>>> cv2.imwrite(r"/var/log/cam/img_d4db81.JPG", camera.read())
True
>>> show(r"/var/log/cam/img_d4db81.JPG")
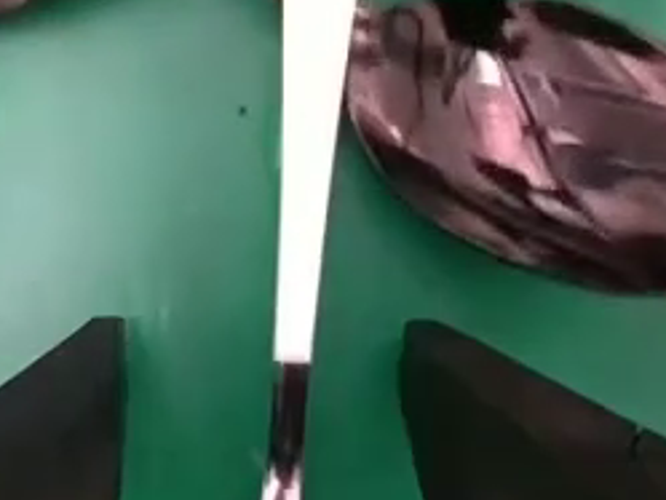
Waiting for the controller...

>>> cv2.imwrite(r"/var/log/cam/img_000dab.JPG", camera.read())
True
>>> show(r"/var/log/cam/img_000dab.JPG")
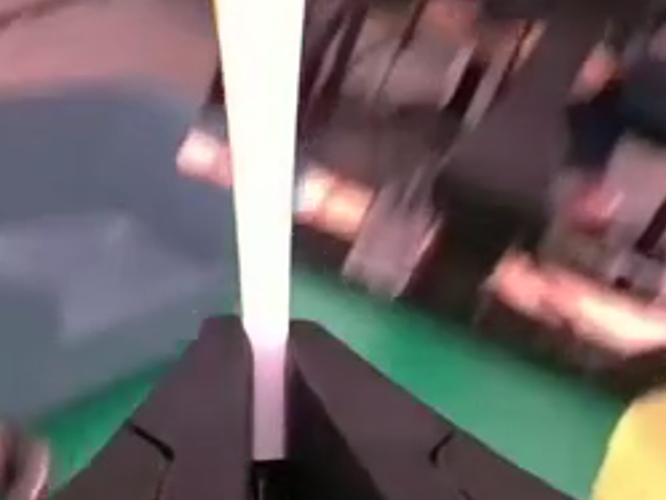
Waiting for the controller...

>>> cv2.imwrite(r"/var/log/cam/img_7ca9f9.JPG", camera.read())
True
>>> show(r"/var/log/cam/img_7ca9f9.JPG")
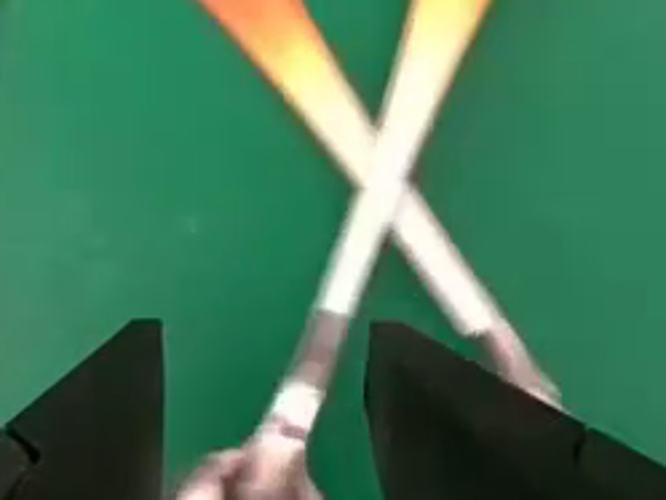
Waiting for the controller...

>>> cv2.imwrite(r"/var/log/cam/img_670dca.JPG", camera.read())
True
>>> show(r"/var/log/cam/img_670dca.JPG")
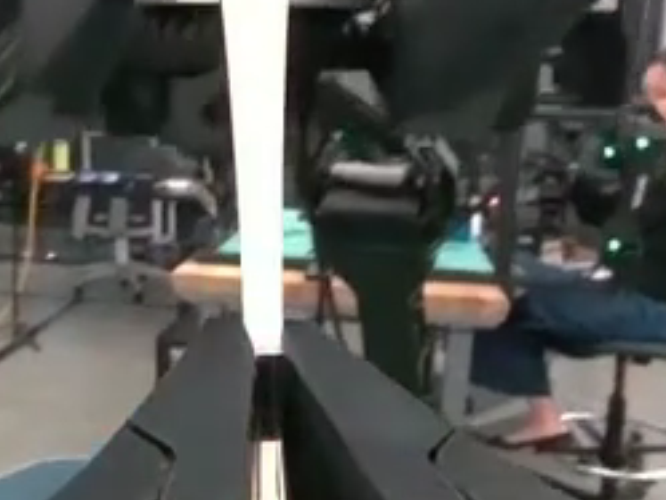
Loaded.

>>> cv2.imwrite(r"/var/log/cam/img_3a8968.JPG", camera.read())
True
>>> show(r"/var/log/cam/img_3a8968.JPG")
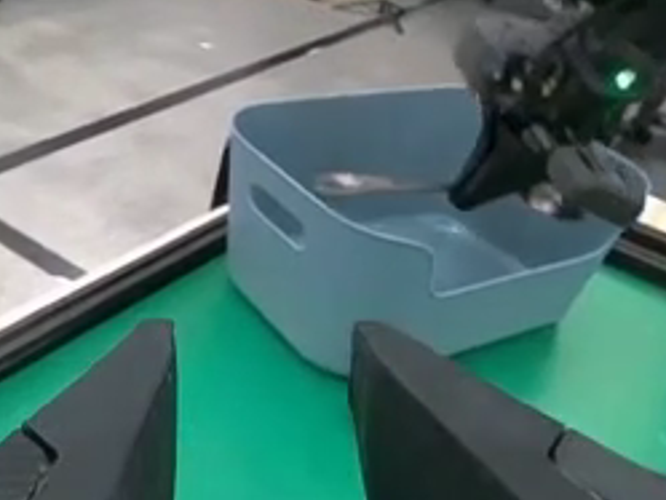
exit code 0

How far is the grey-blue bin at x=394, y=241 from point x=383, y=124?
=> 218 mm
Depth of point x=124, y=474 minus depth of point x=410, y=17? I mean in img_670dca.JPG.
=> -114 mm
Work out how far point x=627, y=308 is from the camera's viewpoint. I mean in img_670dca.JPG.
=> 2281 mm
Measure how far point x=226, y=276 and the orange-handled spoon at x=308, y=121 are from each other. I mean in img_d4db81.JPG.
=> 22 mm
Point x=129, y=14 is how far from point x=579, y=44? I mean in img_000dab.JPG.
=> 3319 mm
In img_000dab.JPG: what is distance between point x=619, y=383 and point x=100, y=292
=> 390 mm
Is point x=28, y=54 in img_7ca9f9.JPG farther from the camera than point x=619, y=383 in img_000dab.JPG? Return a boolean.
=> False
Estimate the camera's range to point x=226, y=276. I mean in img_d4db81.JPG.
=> 109 mm
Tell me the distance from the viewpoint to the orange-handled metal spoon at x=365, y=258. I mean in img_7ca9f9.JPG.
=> 142 mm
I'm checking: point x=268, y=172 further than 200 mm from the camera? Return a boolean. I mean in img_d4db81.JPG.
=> False
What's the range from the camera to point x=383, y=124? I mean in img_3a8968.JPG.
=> 674 mm
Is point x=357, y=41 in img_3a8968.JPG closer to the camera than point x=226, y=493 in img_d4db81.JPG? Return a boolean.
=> False
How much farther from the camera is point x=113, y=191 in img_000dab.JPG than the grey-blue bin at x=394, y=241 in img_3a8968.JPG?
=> 160 mm
